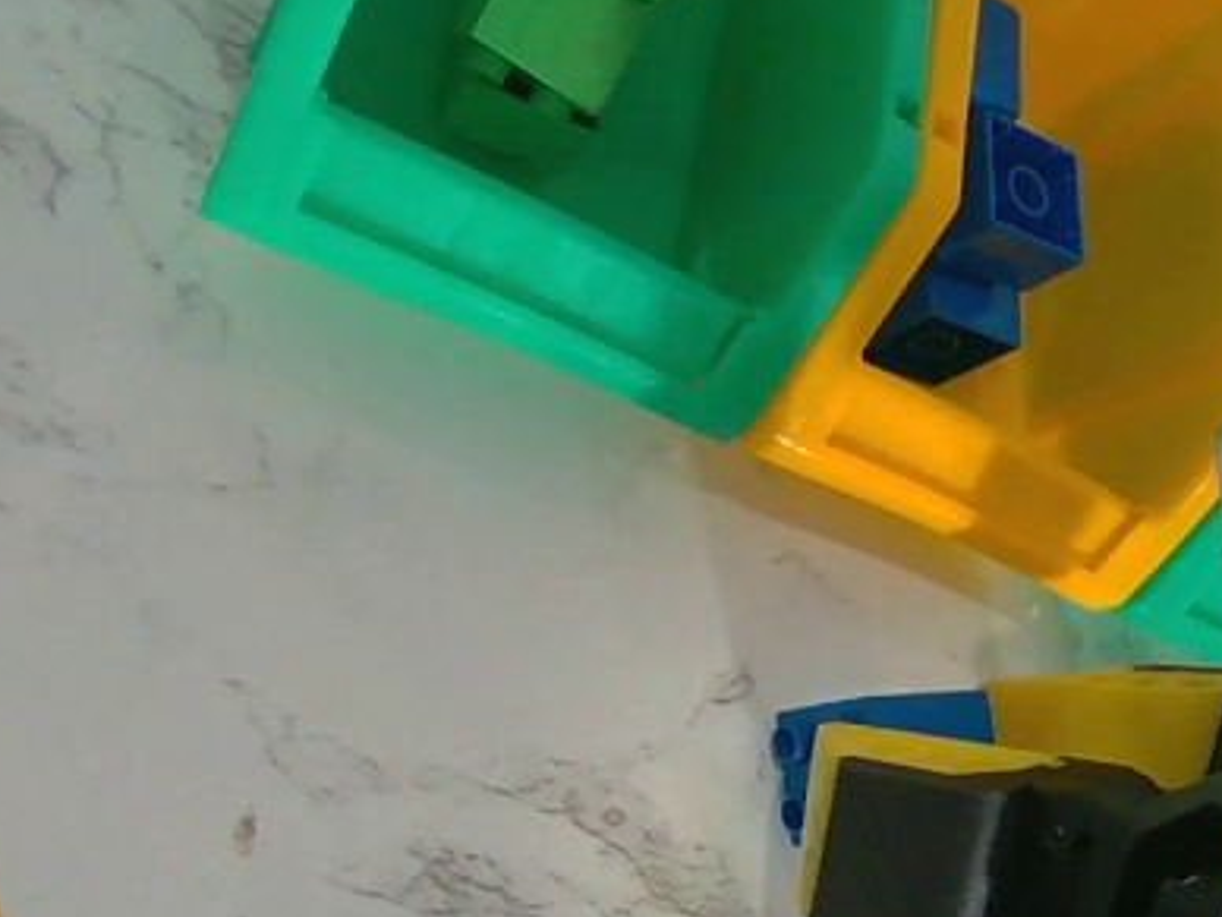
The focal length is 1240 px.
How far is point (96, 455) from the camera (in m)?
0.229
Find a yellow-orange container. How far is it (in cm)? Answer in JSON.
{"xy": [1028, 467], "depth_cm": 29.1}
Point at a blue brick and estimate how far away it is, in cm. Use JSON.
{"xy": [1015, 231], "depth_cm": 29.0}
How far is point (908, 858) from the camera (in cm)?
21.3
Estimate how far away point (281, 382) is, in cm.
25.1
